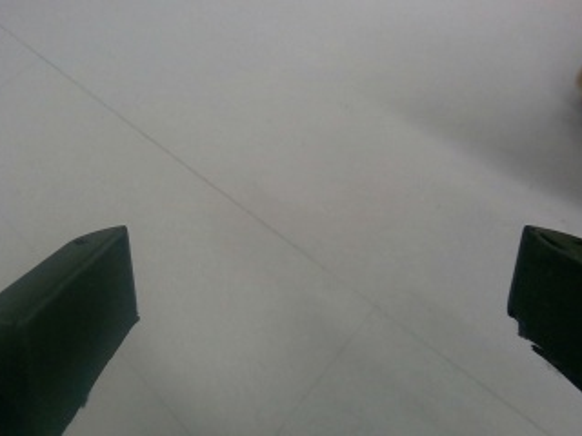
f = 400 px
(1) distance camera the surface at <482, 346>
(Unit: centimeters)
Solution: 16.6 centimeters.
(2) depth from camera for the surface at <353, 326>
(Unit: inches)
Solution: 6.9 inches.
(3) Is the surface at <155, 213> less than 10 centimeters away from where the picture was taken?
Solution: No.
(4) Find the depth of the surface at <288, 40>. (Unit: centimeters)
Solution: 26.6 centimeters.
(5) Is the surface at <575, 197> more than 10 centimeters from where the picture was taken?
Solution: Yes.
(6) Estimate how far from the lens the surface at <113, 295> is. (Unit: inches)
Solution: 3.2 inches.
